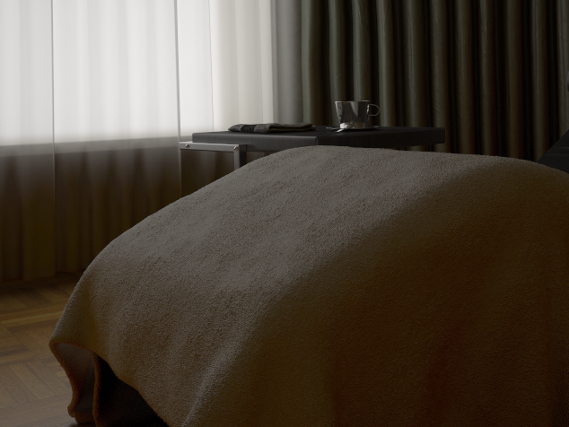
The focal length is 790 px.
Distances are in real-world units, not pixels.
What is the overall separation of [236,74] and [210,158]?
332 millimetres

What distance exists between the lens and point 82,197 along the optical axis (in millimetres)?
2751

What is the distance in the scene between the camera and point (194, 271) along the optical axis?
119 cm

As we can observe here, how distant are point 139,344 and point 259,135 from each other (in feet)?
3.02

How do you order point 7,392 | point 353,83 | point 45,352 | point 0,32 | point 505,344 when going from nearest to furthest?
point 505,344, point 7,392, point 45,352, point 0,32, point 353,83

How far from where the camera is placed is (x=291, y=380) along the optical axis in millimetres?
989

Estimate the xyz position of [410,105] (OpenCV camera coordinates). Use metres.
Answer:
(0.48, -0.41, 2.97)

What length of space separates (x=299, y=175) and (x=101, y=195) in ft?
4.92

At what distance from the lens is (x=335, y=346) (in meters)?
1.02

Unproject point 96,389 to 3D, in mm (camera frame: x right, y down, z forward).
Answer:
(-337, 312, 1484)

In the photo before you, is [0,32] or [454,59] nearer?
[0,32]

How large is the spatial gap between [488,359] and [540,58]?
204 centimetres

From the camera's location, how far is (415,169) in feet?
4.06

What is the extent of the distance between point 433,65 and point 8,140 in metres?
1.54

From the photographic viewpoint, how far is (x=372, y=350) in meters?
1.06

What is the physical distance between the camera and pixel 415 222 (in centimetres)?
110

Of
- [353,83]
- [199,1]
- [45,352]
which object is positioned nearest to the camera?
[45,352]

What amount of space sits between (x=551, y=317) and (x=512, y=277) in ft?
0.35

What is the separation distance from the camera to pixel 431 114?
119 inches

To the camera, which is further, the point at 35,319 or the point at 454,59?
the point at 454,59

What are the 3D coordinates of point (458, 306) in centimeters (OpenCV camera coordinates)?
(24, 13, 113)

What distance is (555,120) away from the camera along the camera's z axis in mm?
3022
